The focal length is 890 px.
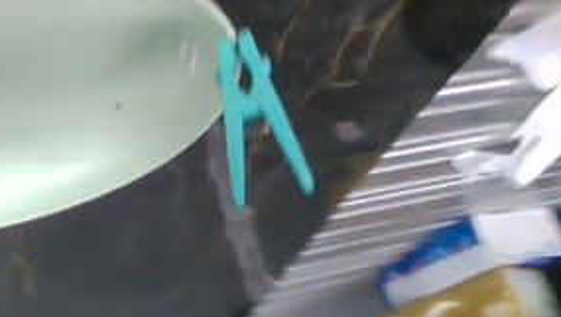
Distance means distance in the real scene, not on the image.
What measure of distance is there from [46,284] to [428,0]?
0.330 metres

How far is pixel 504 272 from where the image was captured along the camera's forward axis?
772 millimetres

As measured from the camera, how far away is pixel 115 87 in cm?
34.6

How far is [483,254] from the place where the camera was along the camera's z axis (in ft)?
2.514

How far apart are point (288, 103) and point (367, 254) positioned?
37.5 centimetres

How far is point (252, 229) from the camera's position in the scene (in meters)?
0.601

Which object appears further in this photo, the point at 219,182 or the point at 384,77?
the point at 219,182

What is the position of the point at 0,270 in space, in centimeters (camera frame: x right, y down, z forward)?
(-16.6, 6.6, 52.2)

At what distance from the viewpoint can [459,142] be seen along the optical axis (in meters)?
0.568

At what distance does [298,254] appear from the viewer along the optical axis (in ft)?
2.322

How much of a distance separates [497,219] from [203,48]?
530 millimetres

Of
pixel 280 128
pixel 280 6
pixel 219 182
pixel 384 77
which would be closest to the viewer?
pixel 280 128

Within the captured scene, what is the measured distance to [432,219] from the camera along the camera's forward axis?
73.3 cm

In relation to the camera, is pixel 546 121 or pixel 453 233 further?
pixel 453 233

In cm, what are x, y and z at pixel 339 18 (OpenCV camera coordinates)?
(2.4, -5.7, 36.4)

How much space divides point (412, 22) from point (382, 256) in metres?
0.436

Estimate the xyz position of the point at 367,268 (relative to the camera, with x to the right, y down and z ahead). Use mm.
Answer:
(80, 102, 830)

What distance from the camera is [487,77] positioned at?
478 millimetres

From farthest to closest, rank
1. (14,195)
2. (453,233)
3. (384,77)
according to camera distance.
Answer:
(453,233), (384,77), (14,195)

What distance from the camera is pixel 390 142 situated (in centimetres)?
52.9

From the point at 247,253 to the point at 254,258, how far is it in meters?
0.021

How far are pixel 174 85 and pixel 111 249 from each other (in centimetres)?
24.7
